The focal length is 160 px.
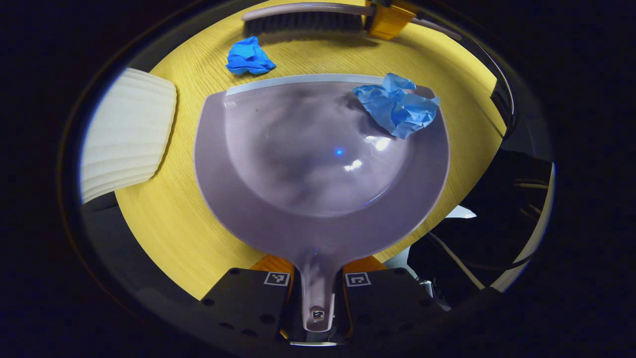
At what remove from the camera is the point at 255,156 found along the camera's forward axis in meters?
0.135

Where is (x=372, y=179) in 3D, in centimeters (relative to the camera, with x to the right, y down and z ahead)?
(4.9, -0.3, 13.6)

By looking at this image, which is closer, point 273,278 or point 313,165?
point 273,278

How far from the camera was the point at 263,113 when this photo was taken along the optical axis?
0.128m

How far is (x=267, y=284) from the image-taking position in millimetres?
64

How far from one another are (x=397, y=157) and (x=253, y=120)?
140mm

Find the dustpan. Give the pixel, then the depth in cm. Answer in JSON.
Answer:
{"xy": [318, 159], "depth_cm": 13.5}

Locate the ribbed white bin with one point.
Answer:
[126,132]

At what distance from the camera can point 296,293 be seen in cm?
6.7

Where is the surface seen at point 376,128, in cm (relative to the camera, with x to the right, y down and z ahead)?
(5.3, -5.5, 13.0)

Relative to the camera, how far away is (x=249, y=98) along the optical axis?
124 mm

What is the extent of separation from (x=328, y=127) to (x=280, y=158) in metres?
0.052

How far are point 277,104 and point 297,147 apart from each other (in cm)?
5.1

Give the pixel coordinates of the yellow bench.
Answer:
(164,228)

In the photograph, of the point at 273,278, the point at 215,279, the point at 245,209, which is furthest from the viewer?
the point at 215,279

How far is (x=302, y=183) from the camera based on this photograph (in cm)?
13.7

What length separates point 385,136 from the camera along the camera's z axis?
13.0 centimetres

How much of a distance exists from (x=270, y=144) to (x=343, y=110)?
75mm

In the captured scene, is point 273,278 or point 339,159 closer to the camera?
point 273,278

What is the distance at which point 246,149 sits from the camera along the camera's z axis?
0.133 metres
